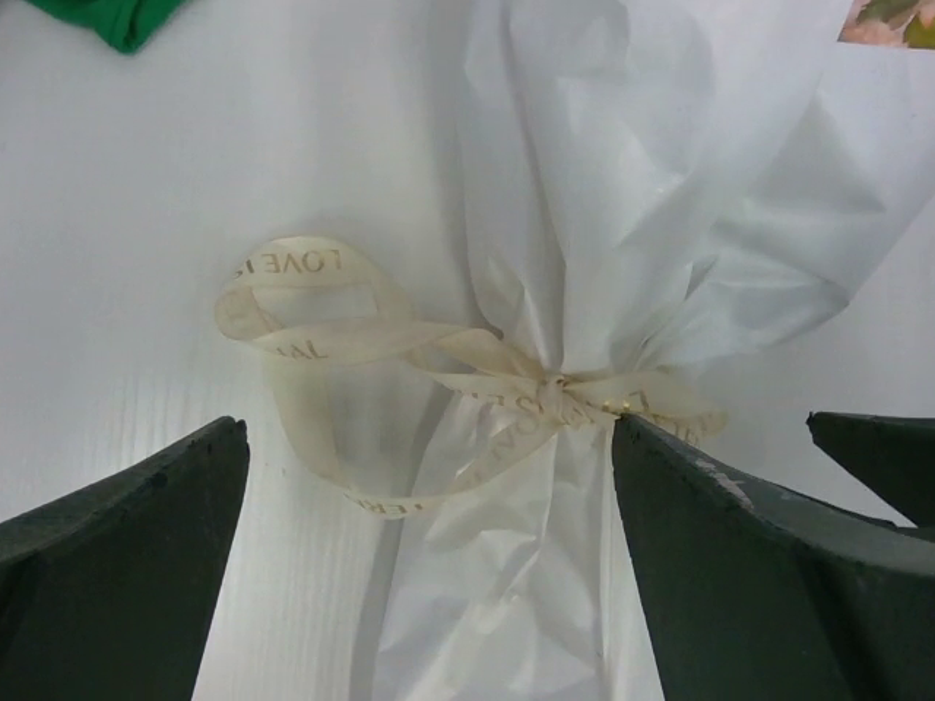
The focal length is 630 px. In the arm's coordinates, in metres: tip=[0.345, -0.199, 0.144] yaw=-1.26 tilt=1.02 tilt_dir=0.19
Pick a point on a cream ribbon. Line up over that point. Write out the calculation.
Cream ribbon: pixel (303, 263)
Going straight down, the gripper lands at: (375, 433)
Gap right in the picture ≈ -0.032 m
Gap up in the picture ≈ 0.073 m
Picture right, in the arm's axes = (cos(yaw), sin(yaw)) = (cos(-1.26), sin(-1.26)) = (0.306, -0.952)
Picture up, in the arm's axes = (-sin(yaw), cos(yaw)) = (0.952, 0.306)
Move = gap right * picture right + gap up * picture up = -0.032 * (0.306, -0.952) + 0.073 * (0.952, 0.306) = (0.060, 0.053) m
New position = tip + move = (0.345, -0.199) + (0.060, 0.053) = (0.405, -0.146) m
Distance to move = sqrt(0.060^2 + 0.053^2) = 0.080 m
Lined up before moving (within 0.02 m)? 0.080 >= 0.02, so no
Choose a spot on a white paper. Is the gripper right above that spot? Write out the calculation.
White paper: pixel (710, 154)
Going straight down, the gripper lands at: (375, 433)
Gap right in the picture ≈ 0.090 m
Gap up in the picture ≈ 0.083 m
Picture right, in the arm's axes = (cos(yaw), sin(yaw)) = (cos(-1.26), sin(-1.26)) = (0.306, -0.952)
Picture up, in the arm's axes = (-sin(yaw), cos(yaw)) = (0.952, 0.306)
Move = gap right * picture right + gap up * picture up = 0.090 * (0.306, -0.952) + 0.083 * (0.952, 0.306) = (0.107, -0.060) m
New position = tip + move = (0.345, -0.199) + (0.107, -0.060) = (0.452, -0.259) m
Distance to move = sqrt(0.107^2 + (-0.060)^2) = 0.123 m
Lined up (within 0.02 m)? 0.123 >= 0.02, so no
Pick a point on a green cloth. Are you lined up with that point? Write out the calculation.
Green cloth: pixel (121, 35)
Going straight down, the gripper lands at: (375, 433)
Gap right in the picture ≈ -0.109 m
Gap up in the picture ≈ 0.168 m
Picture right, in the arm's axes = (cos(yaw), sin(yaw)) = (cos(-1.26), sin(-1.26)) = (0.306, -0.952)
Picture up, in the arm's axes = (-sin(yaw), cos(yaw)) = (0.952, 0.306)
Move = gap right * picture right + gap up * picture up = -0.109 * (0.306, -0.952) + 0.168 * (0.952, 0.306) = (0.127, 0.155) m
New position = tip + move = (0.345, -0.199) + (0.127, 0.155) = (0.472, -0.044) m
Distance to move = sqrt(0.127^2 + 0.155^2) = 0.200 m
Lined up (within 0.02 m)? 0.200 >= 0.02, so no
